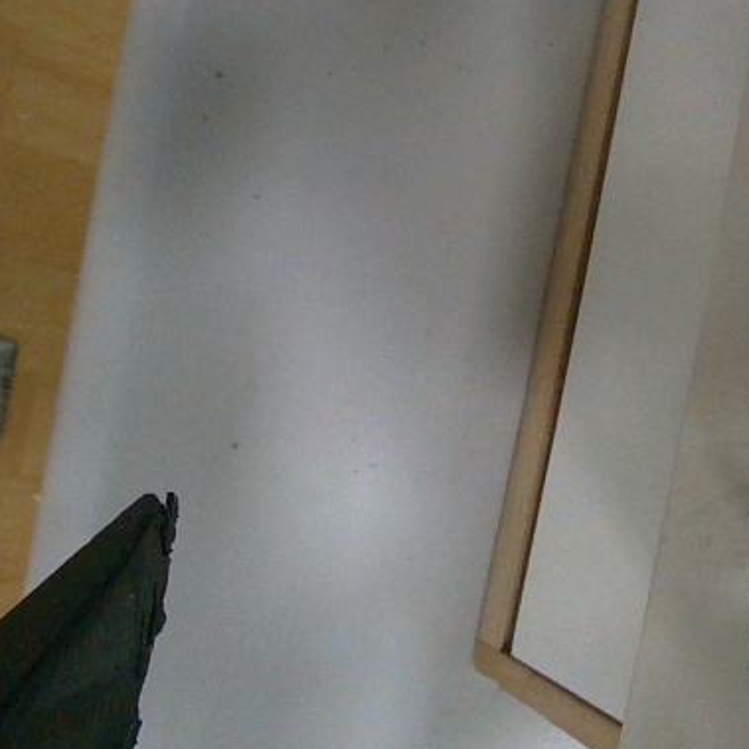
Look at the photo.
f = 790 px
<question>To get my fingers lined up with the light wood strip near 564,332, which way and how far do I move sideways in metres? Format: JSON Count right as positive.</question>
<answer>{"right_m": 0.057}</answer>
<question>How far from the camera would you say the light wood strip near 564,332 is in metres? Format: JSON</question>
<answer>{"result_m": 0.306}</answer>
